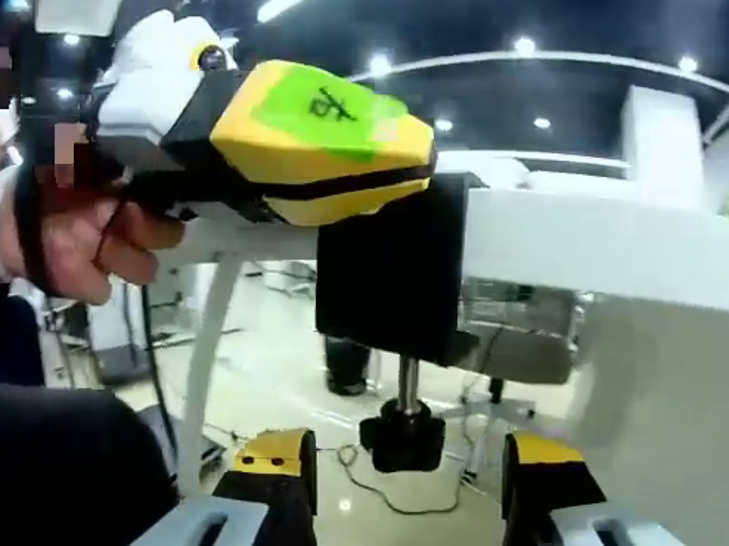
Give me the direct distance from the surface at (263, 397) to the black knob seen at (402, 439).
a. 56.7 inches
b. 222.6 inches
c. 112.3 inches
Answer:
a
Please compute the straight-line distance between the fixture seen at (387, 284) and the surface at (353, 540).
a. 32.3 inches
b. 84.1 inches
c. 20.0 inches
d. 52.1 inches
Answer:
a
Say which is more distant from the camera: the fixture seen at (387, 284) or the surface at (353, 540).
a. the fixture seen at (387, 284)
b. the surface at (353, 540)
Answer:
b
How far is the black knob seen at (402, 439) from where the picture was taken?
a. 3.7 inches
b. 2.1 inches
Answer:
a
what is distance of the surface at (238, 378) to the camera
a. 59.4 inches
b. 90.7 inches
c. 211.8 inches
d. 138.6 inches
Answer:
a
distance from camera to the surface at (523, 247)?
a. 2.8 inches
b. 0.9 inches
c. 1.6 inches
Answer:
a
